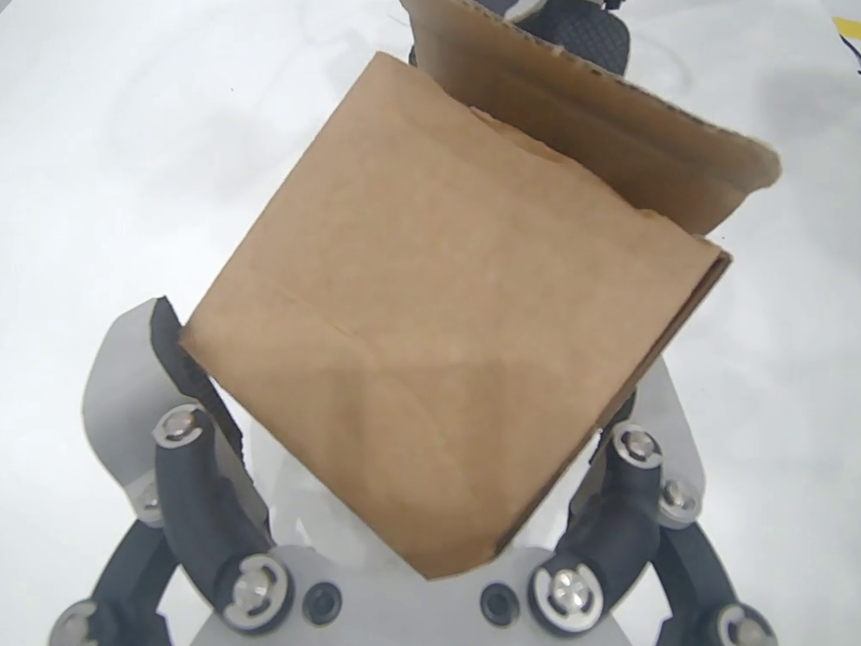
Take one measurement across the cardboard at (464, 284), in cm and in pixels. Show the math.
True span ≈ 8.9 cm
Edges: (285, 180), (634, 384)
Span in the image = sqrt((634 - 285)^2 + (384 - 180)^2) = 404 px
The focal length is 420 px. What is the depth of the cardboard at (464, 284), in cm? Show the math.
Distance from the camera = focal length * true span / span in the image = 420 * 8.9 / 404 = 9.3 cm
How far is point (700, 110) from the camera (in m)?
0.228
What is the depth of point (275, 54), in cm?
24.3
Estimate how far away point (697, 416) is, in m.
0.159
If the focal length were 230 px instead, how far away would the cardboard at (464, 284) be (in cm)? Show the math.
Distance from the camera = focal length * true span / span in the image = 230 * 8.9 / 404 = 5.1 cm
